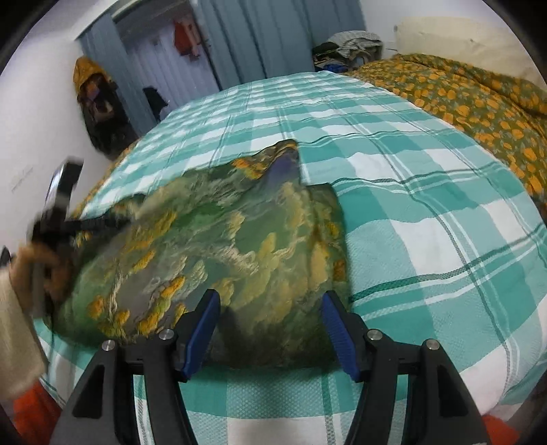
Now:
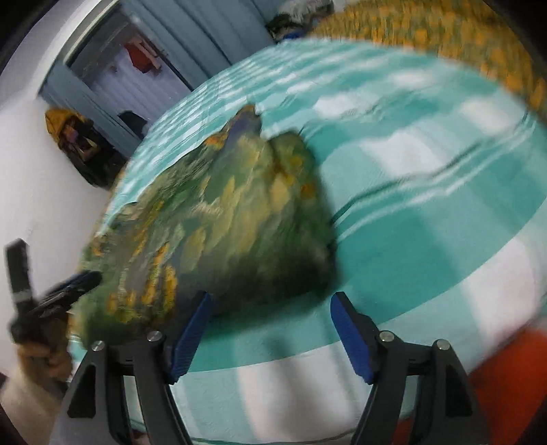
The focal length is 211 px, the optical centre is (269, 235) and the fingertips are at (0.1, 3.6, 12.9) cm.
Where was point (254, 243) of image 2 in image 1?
[286, 316]
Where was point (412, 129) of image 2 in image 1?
[440, 218]
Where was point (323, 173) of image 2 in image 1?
[351, 244]
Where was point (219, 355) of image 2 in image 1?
[207, 400]
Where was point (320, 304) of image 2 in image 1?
[323, 376]
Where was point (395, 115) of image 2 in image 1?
[427, 194]
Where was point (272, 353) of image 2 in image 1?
[265, 410]
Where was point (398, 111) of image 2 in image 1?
[430, 191]
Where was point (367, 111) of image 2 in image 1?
[401, 181]
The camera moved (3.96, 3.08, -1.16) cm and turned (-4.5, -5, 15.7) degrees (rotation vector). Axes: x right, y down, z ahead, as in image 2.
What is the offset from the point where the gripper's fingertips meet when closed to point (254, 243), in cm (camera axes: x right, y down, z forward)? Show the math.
Match in image 1: (286, 316)
Lens distortion: small
Without the rotation = (286, 316) rotated by (4.5, 5, -15.7) degrees = (323, 289)
Disparity in x = 323 − 254 = 69 px
Pixels from centre = 323 − 269 = 54 px
Depth = (focal length × move right − pixels from centre × move ahead) ÷ disparity = (211 × 3.96 − 54 × (-1.16)) ÷ 69 = (835.56 − (-62.64)) ÷ 69 = 898.2 ÷ 69 = 13.0 cm
Right of the camera = (x − centre x) × depth ÷ focal length = (254 − 269) × 13.0 ÷ 211 = -0.9 cm
Down from the camera = (y − centre y) × depth ÷ focal length = (243 − 235) × 13.0 ÷ 211 = 0.5 cm
Offset = (right, down, depth) − fingertips = (-0.9, 0.5, 13.0) − (0.1, 3.6, 12.9) = (-1.0, -3.1, 0.1) cm
Is that point where the fingertips would close? no
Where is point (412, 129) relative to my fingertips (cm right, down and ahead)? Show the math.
Match in image 1: (440, 218)
Lens distortion: too large to triangulate
Depth ≈ 16.7 cm
Right of the camera ≈ 15.5 cm
Down from the camera ≈ -11.5 cm
Offset = (right, down, depth) − fingertips = (15.5, -11.5, 16.7) − (0.1, 3.6, 12.9) = (15.4, -15.1, 3.8) cm
Is that point where the fingertips would close? no
